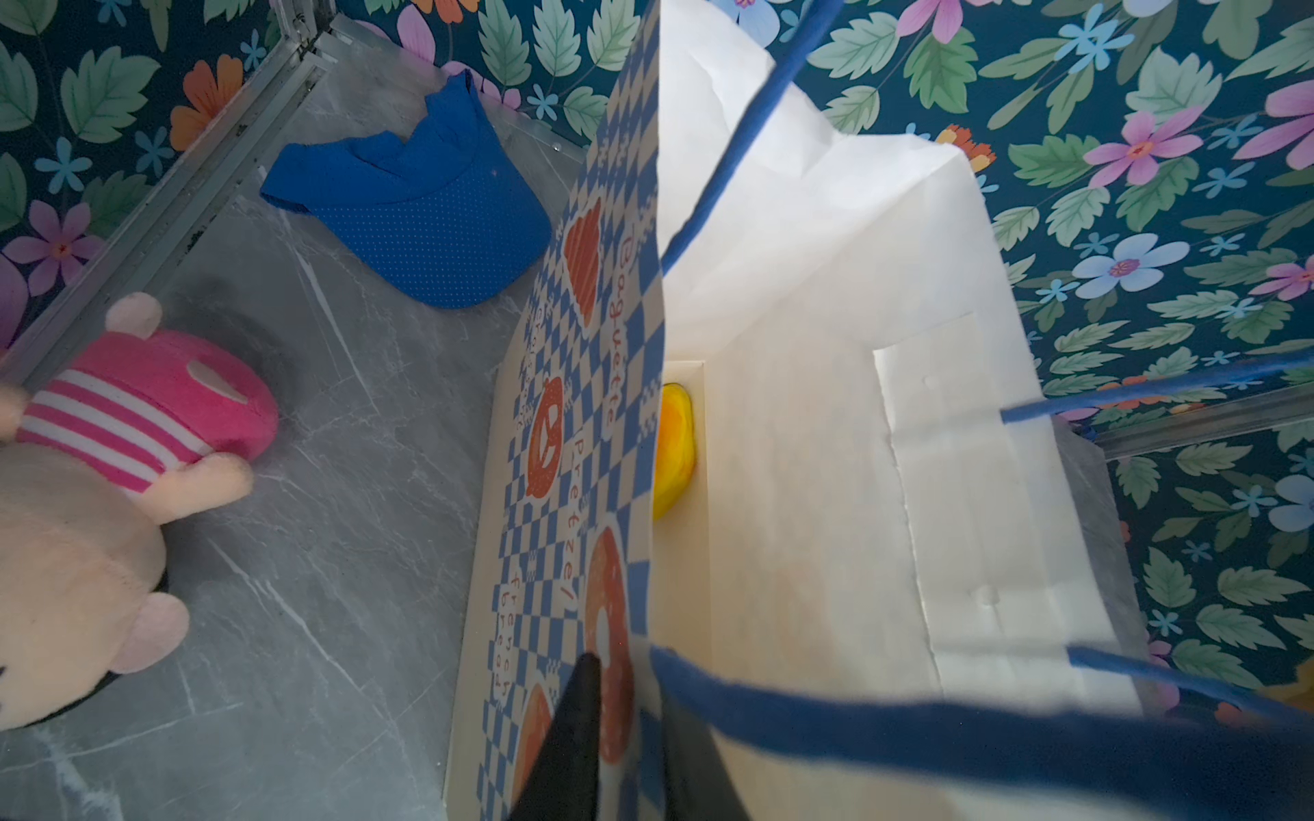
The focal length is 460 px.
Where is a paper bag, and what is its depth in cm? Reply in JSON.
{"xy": [818, 426], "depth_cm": 22.2}
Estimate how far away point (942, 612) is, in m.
0.16
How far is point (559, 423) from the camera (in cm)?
15.3
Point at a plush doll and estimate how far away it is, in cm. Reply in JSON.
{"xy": [107, 462], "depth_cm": 21.4}
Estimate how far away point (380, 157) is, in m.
0.36
